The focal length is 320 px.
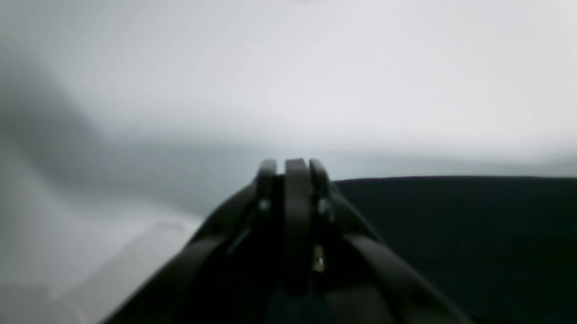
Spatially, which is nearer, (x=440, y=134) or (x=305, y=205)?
(x=305, y=205)

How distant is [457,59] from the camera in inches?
10.72

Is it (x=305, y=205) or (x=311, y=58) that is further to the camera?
(x=311, y=58)

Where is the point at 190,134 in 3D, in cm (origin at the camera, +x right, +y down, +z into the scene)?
(-6.8, -1.9, 22.1)

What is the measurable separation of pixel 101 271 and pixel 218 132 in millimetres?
118

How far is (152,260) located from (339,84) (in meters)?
0.183

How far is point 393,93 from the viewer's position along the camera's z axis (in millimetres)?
256

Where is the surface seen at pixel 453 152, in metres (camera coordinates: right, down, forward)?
(0.133, -0.007, 0.259)

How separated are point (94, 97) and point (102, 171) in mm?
49

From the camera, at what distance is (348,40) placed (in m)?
0.255

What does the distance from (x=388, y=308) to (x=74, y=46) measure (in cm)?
24.7

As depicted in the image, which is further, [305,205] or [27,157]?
[27,157]

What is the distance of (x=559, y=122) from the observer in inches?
11.17

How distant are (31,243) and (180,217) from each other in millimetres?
90

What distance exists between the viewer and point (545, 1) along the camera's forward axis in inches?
11.79

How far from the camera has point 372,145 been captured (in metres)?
0.246

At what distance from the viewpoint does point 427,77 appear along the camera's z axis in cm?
26.4

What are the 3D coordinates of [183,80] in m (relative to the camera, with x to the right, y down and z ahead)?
(-0.073, -0.056, 0.226)

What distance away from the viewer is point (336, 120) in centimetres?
24.3

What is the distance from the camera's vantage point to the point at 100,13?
0.727 feet

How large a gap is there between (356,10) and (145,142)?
7.48 inches
